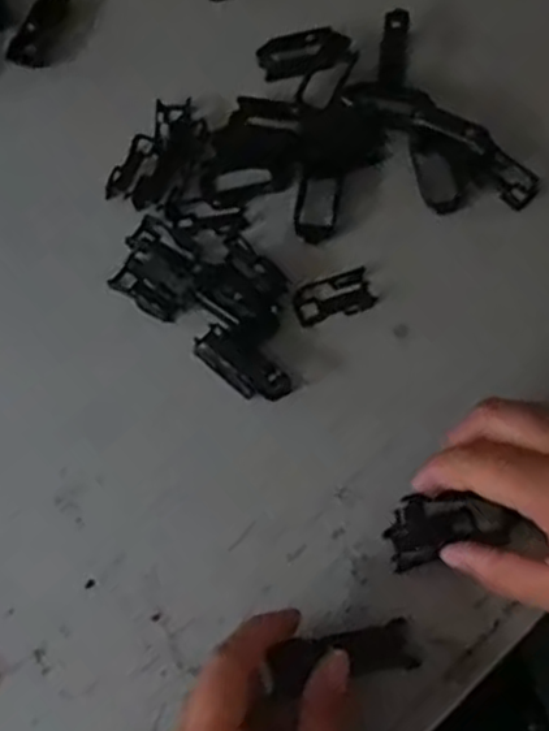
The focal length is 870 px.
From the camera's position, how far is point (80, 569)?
1.295 feet

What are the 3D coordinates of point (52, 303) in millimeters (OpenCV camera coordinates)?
(-112, -31, 439)

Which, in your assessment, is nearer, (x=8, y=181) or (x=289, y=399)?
(x=289, y=399)

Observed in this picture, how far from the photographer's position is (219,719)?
30.8 centimetres

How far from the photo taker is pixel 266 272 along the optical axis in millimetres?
441

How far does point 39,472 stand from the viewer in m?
0.41

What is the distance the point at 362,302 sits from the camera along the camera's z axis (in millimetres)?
441

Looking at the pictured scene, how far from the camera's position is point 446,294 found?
44.9 centimetres

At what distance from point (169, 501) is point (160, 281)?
0.370 feet

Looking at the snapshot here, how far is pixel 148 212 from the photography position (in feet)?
1.51

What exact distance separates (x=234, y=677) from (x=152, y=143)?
0.28 meters

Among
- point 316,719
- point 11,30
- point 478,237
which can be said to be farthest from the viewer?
point 11,30

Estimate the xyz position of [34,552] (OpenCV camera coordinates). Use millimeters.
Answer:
(-109, 84, 396)

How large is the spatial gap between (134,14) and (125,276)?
17.3 centimetres

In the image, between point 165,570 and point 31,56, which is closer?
point 165,570

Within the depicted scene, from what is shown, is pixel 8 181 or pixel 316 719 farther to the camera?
pixel 8 181

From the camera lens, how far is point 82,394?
1.384 feet

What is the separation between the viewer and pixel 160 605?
15.27 inches

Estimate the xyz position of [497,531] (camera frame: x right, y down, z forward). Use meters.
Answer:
(0.095, 0.071, 0.382)

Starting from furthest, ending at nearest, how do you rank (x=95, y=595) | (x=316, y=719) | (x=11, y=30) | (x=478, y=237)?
(x=11, y=30), (x=478, y=237), (x=95, y=595), (x=316, y=719)

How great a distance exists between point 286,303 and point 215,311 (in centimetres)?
3.7

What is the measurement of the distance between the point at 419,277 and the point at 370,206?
0.05 m

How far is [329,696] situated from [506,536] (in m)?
0.10
